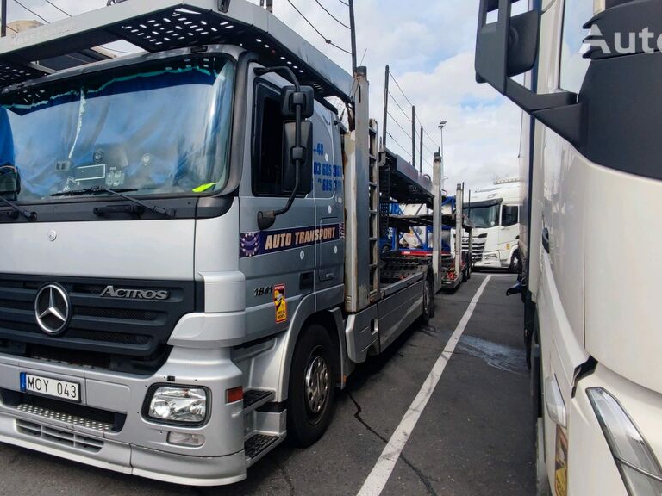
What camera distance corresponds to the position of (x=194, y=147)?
2840 millimetres

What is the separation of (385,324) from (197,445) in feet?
10.5

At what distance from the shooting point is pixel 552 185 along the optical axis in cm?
254

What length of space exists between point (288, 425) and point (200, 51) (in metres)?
2.41

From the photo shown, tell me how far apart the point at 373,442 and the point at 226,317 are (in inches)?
71.1

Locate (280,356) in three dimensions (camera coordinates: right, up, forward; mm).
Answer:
(-320, -664, 3213)

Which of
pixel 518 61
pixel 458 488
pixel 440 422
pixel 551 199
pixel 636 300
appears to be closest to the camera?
pixel 636 300

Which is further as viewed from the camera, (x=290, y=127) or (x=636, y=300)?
(x=290, y=127)

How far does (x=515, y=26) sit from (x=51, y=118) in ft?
8.93

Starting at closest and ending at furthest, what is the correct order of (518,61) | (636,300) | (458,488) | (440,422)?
(636,300) → (518,61) → (458,488) → (440,422)

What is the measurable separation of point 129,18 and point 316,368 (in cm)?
257

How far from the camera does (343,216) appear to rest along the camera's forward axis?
4.45 m

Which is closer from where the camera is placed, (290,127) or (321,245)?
(290,127)

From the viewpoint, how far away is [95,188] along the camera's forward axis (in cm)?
290

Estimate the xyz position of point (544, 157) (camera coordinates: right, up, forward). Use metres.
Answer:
(1.18, 0.51, 3.20)

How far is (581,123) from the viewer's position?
1.62m

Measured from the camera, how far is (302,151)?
2932 millimetres

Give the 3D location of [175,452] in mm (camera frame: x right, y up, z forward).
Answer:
(-818, -1074, 2659)

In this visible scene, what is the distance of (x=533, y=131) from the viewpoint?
13.8 feet

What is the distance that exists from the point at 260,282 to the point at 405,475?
158 centimetres

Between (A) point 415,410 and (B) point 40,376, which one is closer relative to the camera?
(B) point 40,376

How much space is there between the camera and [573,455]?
1634 mm

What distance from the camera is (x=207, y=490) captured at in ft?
10.1
